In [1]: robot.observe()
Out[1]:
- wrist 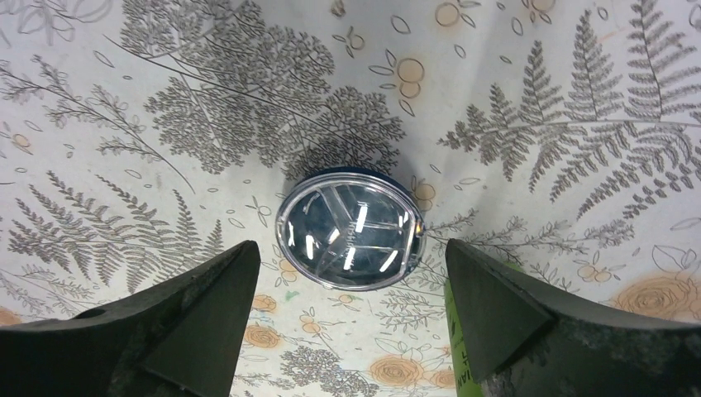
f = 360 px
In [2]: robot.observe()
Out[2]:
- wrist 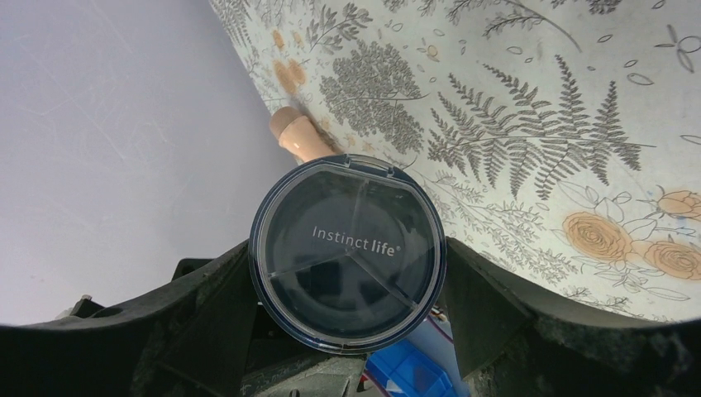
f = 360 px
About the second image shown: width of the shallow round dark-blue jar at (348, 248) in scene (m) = 0.071
